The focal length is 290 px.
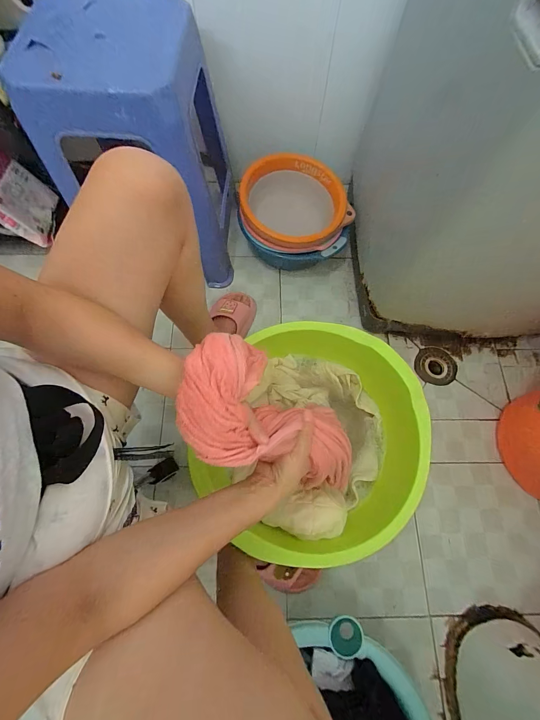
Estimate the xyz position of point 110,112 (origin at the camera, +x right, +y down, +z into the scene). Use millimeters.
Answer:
(-253, -393, 453)

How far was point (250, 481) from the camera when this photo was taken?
1.272ft

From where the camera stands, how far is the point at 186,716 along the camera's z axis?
250 mm

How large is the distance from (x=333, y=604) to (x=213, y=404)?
54.5 centimetres

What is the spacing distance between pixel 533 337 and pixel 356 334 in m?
0.510

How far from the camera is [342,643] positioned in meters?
0.457

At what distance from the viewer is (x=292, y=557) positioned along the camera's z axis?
18.48 inches

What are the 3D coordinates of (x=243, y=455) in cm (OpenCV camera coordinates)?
(-3.2, 11.6, 34.7)

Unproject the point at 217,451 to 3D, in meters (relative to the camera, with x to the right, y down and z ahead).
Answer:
(-0.062, 0.108, 0.335)

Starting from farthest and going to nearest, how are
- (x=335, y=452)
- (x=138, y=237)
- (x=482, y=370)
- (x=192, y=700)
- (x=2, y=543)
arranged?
(x=482, y=370), (x=335, y=452), (x=138, y=237), (x=192, y=700), (x=2, y=543)

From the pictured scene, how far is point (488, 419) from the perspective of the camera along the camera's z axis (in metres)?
0.696

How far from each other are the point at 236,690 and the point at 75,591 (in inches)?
6.80

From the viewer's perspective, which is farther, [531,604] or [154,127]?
[531,604]

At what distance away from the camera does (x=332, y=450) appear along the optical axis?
40.9cm

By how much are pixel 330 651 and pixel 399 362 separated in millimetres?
502

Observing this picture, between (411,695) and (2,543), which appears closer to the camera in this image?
(2,543)

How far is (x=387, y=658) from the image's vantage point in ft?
1.469

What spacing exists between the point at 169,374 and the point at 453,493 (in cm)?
64.7

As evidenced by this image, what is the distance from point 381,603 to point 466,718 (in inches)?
7.74

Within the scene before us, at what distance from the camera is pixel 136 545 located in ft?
0.993

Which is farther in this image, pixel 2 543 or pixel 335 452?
pixel 335 452

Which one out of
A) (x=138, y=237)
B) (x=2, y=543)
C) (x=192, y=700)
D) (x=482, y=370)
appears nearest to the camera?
(x=2, y=543)

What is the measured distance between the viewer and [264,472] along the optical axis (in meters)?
0.395
